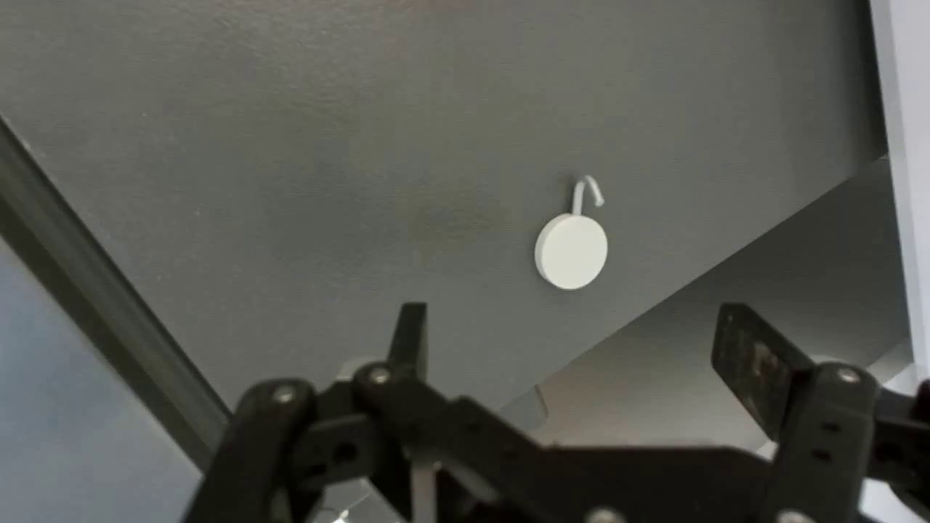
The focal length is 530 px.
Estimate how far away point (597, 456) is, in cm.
9.2
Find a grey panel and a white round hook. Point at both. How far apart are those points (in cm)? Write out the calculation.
Grey panel: pixel (327, 181), depth ≈ 19.5 cm
White round hook: pixel (571, 251), depth ≈ 23.3 cm
Offset in the image plane ≈ 10.0 cm
Depth offset = 23.3 - 19.5 = 3.8 cm
Straight-line distance = √(offset in the image plane² + depth offset²) = √(10.0² + 3.8²) = 10.7 cm
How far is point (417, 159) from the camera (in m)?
0.205
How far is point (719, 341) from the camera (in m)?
0.156
